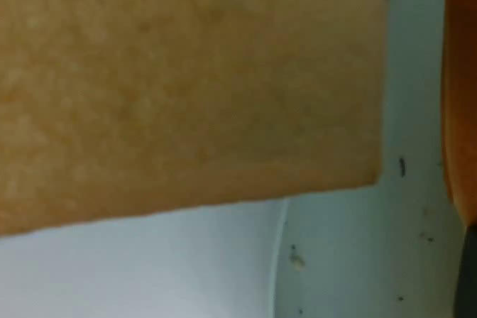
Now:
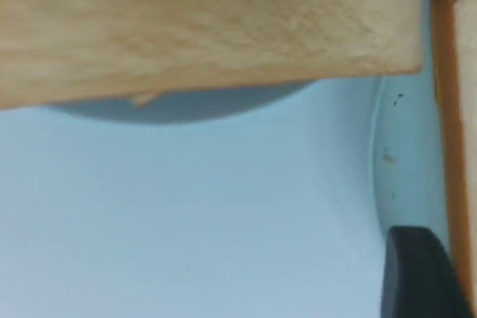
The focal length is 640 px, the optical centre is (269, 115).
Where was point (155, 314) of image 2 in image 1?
out of view
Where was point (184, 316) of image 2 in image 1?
out of view
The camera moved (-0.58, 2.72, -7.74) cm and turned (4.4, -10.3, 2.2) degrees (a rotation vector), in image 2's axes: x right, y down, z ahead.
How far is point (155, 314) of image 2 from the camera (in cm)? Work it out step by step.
Same point in image 1: out of view, so can't triangulate
Depth by eye: about 21.9 cm
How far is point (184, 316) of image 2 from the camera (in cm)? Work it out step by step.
Same point in image 1: out of view, so can't triangulate
Depth by eye: about 22.2 cm
